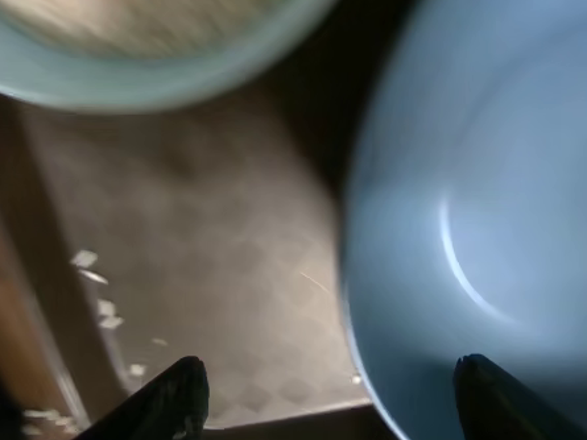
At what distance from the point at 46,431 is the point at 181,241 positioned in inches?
4.00

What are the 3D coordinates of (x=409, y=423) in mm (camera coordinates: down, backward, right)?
(60, -123, 34)

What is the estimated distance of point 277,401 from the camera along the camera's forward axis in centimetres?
17.5

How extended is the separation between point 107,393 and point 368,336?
0.373ft

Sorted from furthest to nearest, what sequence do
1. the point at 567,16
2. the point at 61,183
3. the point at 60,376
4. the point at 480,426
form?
the point at 60,376 > the point at 61,183 > the point at 567,16 > the point at 480,426

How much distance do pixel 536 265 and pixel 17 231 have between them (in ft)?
0.599

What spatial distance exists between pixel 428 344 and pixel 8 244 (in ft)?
0.475

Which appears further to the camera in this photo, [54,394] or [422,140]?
[54,394]

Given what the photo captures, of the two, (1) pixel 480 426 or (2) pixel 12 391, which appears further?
(2) pixel 12 391

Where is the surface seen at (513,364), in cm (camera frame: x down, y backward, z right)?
(5.7, -16.0, 8.7)

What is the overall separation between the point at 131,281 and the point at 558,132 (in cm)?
15.6

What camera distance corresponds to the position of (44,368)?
16.8cm

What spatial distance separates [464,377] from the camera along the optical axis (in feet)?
0.287

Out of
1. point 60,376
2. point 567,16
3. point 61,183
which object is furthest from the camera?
point 60,376

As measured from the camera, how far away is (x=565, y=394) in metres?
0.158

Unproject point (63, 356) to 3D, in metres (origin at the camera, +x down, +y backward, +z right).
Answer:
(0.051, -0.166, -0.085)

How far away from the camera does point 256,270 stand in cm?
15.5

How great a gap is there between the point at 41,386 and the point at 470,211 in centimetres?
17.3

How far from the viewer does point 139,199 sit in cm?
14.6

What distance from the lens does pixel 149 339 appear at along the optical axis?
16.4cm

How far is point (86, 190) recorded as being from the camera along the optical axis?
145 mm

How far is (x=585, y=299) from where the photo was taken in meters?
0.159

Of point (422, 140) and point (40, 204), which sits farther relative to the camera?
point (40, 204)
